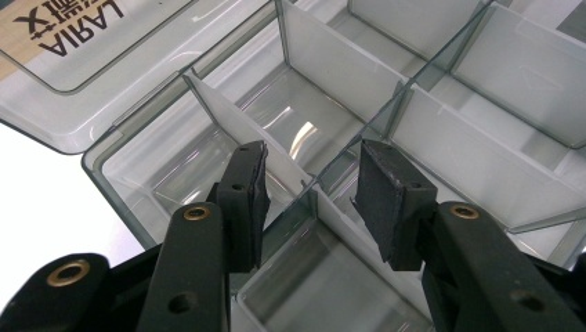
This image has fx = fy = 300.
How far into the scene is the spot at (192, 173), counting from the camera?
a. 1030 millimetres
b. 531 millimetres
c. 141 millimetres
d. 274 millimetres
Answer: c.
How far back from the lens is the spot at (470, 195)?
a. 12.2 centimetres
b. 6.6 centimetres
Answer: a.
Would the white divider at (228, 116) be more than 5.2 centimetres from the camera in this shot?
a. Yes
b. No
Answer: a.
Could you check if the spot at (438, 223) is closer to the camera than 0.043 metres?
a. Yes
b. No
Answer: b.
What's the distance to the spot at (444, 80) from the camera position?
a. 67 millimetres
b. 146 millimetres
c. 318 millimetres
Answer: b.
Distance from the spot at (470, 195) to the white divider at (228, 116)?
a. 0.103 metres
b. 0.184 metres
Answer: a.
